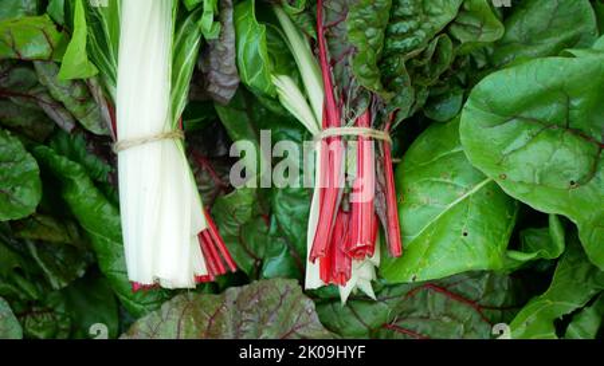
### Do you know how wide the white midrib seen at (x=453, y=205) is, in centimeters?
0.3cm

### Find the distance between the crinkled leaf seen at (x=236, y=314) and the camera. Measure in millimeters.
1100mm

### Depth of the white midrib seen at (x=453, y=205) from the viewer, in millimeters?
1048mm

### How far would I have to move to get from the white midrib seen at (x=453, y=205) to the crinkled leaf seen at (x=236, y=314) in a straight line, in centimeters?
22.5cm

